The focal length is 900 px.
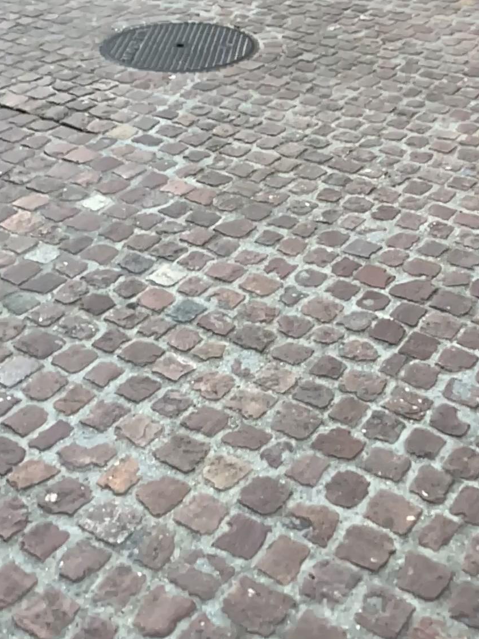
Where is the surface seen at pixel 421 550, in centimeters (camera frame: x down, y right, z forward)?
(45, 35, 174)

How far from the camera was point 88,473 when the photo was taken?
1925 mm

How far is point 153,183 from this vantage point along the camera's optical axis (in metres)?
2.99

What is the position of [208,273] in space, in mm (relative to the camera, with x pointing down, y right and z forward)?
(-131, -87, 2544)

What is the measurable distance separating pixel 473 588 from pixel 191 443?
26.3 inches

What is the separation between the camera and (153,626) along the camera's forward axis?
63.7 inches

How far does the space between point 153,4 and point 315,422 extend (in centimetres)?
323

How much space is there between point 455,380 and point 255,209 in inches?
38.2

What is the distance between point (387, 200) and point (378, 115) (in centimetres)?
72

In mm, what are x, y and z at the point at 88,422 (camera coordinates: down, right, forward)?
(231, -337, 2058)

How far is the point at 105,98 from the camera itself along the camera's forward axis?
3.60 meters

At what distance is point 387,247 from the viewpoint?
264 cm

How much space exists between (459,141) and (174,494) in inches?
77.3

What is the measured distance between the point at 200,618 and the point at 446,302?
3.81 ft

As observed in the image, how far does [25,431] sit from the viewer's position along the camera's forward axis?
80.3 inches

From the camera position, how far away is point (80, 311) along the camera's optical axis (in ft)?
7.91

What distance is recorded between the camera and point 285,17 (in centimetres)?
445

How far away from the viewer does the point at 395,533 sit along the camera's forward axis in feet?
5.81
